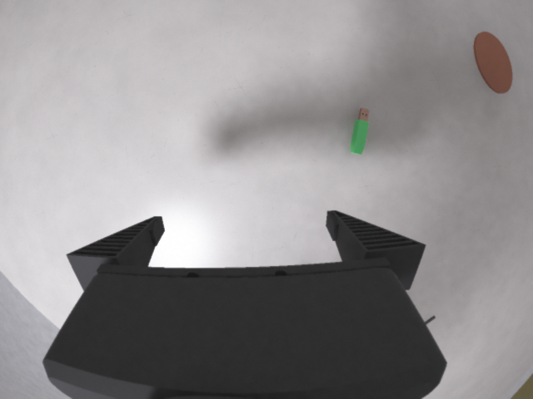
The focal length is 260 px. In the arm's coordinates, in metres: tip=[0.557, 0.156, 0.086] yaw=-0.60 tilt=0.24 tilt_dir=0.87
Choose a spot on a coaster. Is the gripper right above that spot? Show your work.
Coaster: pixel (493, 62)
Spot straight below the gripper: (246, 196)
Error right in the image: about 0.325 m
Error up in the image: about 0.169 m
Image right, in the arm's axes = (cos(yaw), sin(yaw)) = (cos(-0.60), sin(-0.60)) = (0.825, -0.565)
Image up, in the arm's axes = (-sin(yaw), cos(yaw)) = (0.565, 0.825)
Move = error right * image right + error up * image up = 0.325 * (0.825, -0.565) + 0.169 * (0.565, 0.825) = (0.364, -0.044) m
New position = tip + move = (0.557, 0.156) + (0.364, -0.044) = (0.921, 0.112) m
Distance to move = sqrt(0.364^2 + (-0.044)^2) = 0.367 m
Lined up (within 0.02 m)? 0.367 >= 0.02, so no
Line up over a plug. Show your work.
Plug: pixel (360, 132)
Spot straight below the gripper: (246, 196)
Error right in the image: about 0.104 m
Error up in the image: about 0.057 m
Image right, in the arm's axes = (cos(yaw), sin(yaw)) = (cos(-0.60), sin(-0.60)) = (0.825, -0.565)
Image up, in the arm's axes = (-sin(yaw), cos(yaw)) = (0.565, 0.825)
Move = error right * image right + error up * image up = 0.104 * (0.825, -0.565) + 0.057 * (0.565, 0.825) = (0.118, -0.012) m
New position = tip + move = (0.557, 0.156) + (0.118, -0.012) = (0.675, 0.144) m
Distance to move = sqrt(0.118^2 + (-0.012)^2) = 0.119 m
Already lined up (within 0.02 m)? 0.119 >= 0.02, so no
